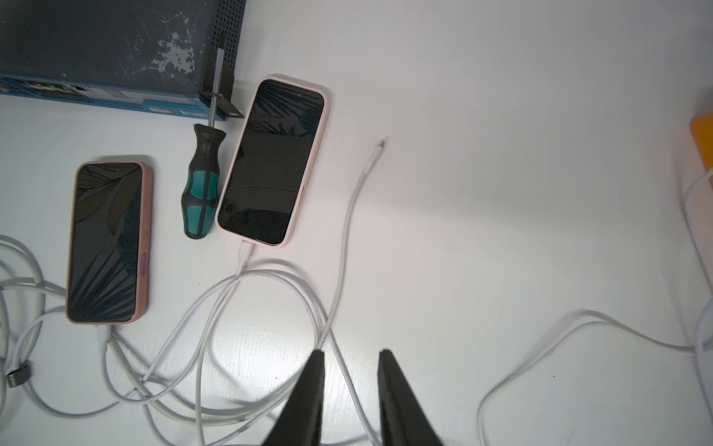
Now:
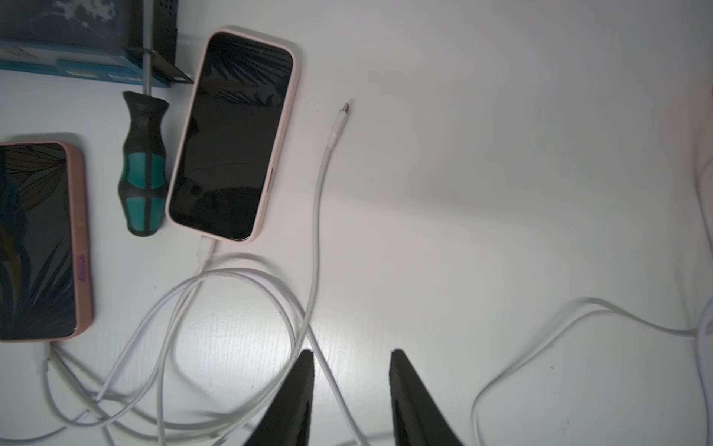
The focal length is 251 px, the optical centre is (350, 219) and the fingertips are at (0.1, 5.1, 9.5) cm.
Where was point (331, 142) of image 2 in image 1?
[366, 169]
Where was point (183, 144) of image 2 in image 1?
[233, 165]
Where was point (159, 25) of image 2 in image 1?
[224, 75]
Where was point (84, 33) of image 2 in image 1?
[170, 82]
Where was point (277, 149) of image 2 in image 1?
[308, 171]
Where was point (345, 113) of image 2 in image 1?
[381, 147]
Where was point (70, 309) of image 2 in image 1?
[131, 299]
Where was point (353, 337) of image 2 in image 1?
[368, 339]
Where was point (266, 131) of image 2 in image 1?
[299, 156]
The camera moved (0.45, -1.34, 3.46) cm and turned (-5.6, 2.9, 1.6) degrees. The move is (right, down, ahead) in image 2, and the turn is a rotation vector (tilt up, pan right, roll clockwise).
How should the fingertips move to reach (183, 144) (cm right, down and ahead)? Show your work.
In image 1: (233, 165)
Lens distortion: small
With the camera's turn undone = (233, 165) rotated by (5.6, -2.9, -1.6) degrees = (212, 141)
Shift in x = 212 - 183 = 29 px
Pixels from centre = 212 - 350 = -138 px
Depth = (focal length · move right - pixels from centre · move ahead) / shift = (251 · 0.45 - (-138) · 3.46) / 29 = (112.95 - (-477.48)) / 29 = 590.43 / 29 = 20.4 cm
Right of the camera ≈ -13.6 cm
Down from the camera ≈ -5.7 cm
From the fingertips = (right, down, depth) - fingertips = (-13.6, -5.7, 20.4) - (0.1, 5.1, 9.5) = (-13.7, -10.8, 10.9) cm
Between the fingers? no
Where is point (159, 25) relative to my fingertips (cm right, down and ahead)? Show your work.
In image 1: (224, 75)
Lens distortion: small
With the camera's turn undone = (224, 75) rotated by (5.6, -2.9, -1.6) degrees = (194, 40)
Shift in x = 194 - 159 = 35 px
Pixels from centre = 194 - 350 = -156 px
Depth = (focal length · move right - pixels from centre · move ahead) / shift = (251 · 0.45 - (-156) · 3.46) / 35 = (112.95 - (-539.76)) / 35 = 652.71 / 35 = 18.6 cm
Right of the camera ≈ -14.2 cm
Down from the camera ≈ -13.4 cm
From the fingertips = (right, down, depth) - fingertips = (-14.2, -13.4, 18.6) - (0.1, 5.1, 9.5) = (-14.3, -18.5, 9.1) cm
Between the fingers? no
